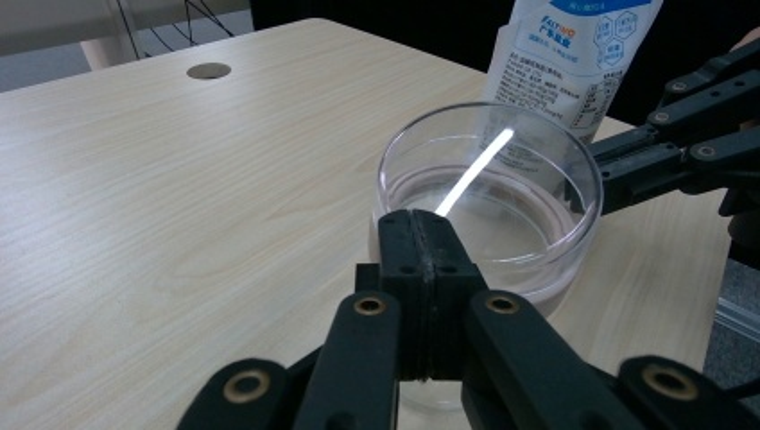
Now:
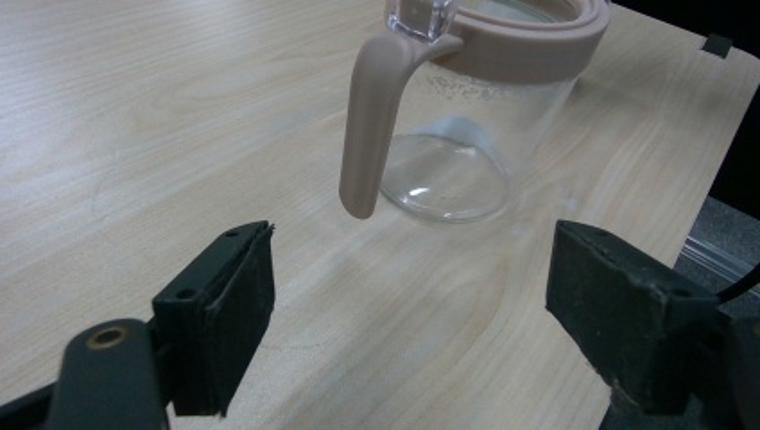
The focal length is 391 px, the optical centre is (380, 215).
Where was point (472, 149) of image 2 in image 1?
hidden
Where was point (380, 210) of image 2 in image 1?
hidden
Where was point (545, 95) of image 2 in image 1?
hidden
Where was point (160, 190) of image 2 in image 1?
[159, 399]
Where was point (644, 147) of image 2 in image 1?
[637, 290]
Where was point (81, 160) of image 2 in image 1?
[82, 367]
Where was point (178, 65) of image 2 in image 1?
[179, 234]
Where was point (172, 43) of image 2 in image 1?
[174, 208]
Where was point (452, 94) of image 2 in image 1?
hidden
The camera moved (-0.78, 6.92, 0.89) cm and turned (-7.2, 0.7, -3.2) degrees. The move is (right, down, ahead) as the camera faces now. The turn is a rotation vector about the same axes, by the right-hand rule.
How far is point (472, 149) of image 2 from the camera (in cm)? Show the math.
Same point in image 1: hidden, so can't triangulate
Depth: about 15.6 cm
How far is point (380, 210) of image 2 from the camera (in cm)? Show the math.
Same point in image 1: hidden, so can't triangulate
Depth: about 18.8 cm
